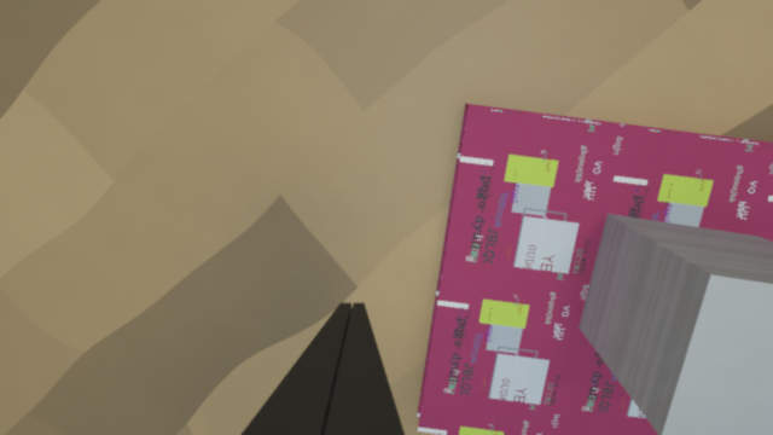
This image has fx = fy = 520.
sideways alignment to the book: 75 mm to the right
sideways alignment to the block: 94 mm to the right
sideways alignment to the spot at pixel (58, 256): 141 mm to the left
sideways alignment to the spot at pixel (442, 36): 30 mm to the right
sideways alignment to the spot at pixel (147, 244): 100 mm to the left
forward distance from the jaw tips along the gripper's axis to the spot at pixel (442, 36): 87 mm
